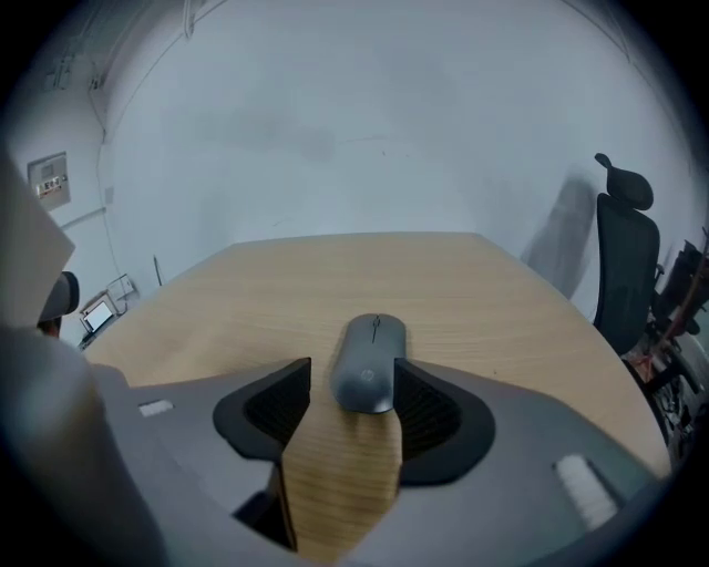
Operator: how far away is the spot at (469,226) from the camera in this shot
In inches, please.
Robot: 19.6 in
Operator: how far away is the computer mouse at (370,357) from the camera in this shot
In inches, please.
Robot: 5.1 in
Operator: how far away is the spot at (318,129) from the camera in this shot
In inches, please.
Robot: 16.8 in
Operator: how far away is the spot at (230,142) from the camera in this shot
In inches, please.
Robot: 18.1 in
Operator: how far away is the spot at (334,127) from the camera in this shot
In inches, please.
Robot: 16.6 in
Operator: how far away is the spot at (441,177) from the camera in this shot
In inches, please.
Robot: 17.6 in
